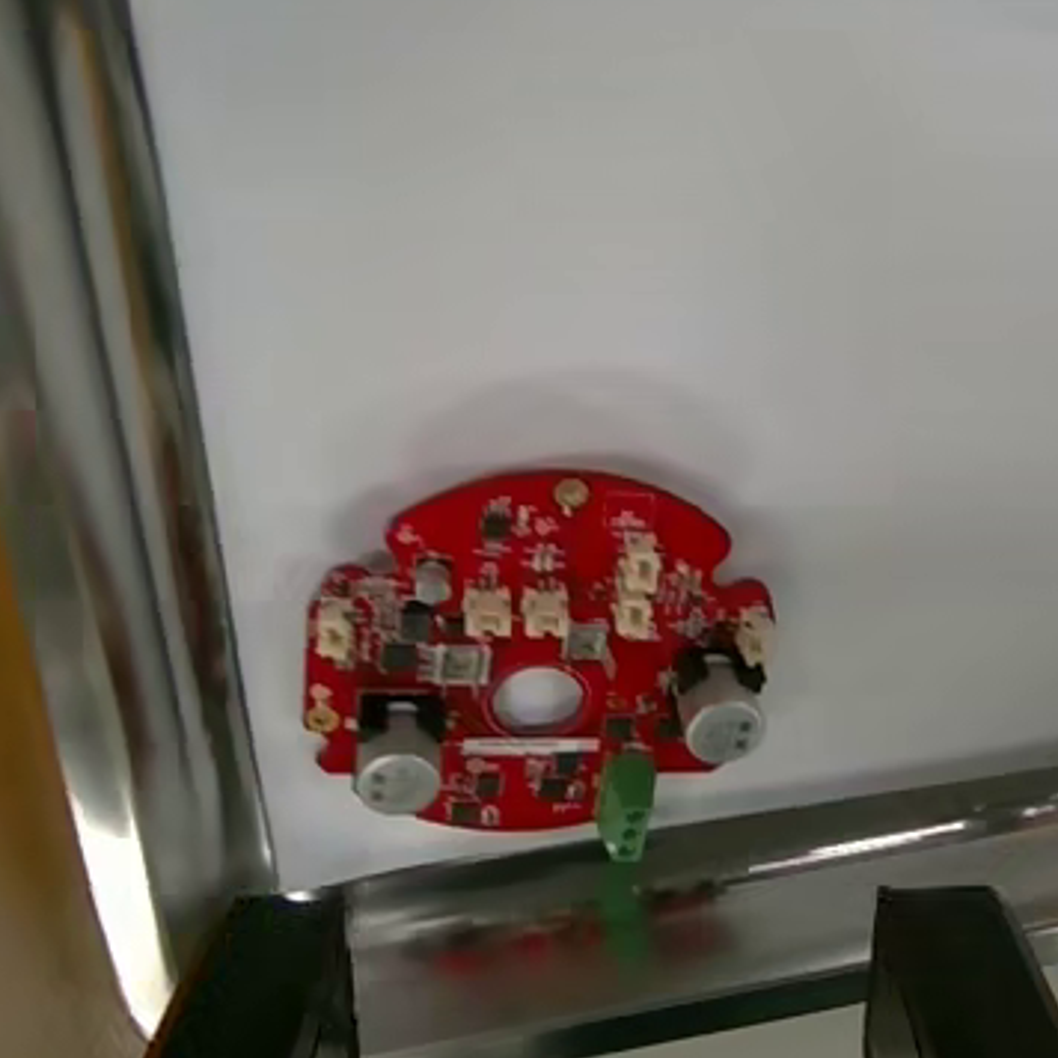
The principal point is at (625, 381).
Question: in camera coordinates (x right, y down, z forward), what is the position of the green connector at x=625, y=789? use m.
Answer: (0.000, 0.083, 0.237)

